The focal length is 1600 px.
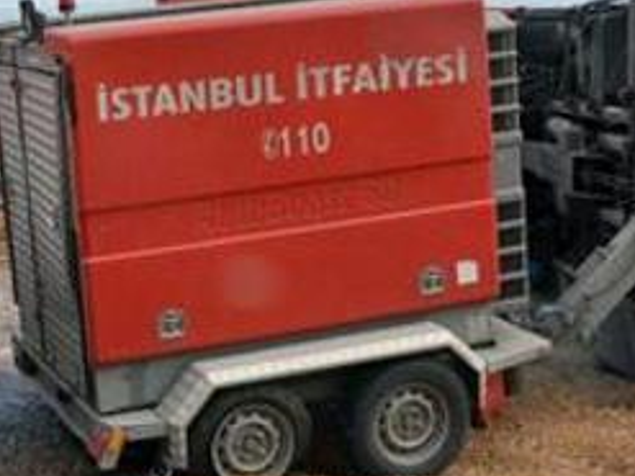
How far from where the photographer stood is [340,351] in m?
6.86

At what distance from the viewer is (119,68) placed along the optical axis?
20.8ft

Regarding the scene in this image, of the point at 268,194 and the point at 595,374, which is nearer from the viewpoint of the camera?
the point at 268,194

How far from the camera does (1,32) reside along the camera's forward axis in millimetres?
7397

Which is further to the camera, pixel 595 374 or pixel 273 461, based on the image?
pixel 595 374

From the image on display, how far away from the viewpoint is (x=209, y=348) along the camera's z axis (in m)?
6.67

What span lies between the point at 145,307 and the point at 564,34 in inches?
206

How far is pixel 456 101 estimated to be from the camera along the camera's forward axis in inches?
276

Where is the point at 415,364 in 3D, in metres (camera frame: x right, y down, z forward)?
(0.42, 0.55, 7.07)

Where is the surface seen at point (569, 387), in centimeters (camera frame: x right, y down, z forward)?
(140, 84, 918)

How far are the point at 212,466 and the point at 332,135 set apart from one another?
1493 millimetres

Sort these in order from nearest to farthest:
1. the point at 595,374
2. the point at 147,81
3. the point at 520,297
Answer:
1. the point at 147,81
2. the point at 520,297
3. the point at 595,374

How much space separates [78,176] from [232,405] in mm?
1181

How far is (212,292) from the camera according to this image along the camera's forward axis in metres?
6.63

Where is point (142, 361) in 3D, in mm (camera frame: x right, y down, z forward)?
(-723, 512, 6586)

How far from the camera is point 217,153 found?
658cm

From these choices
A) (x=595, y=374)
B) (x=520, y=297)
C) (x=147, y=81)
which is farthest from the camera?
(x=595, y=374)

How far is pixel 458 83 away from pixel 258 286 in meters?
1.25

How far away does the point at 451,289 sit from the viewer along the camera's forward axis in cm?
714

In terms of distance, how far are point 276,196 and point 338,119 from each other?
418mm

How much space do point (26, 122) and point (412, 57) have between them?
172cm

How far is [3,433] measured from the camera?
7812 millimetres

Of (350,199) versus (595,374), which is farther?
(595,374)
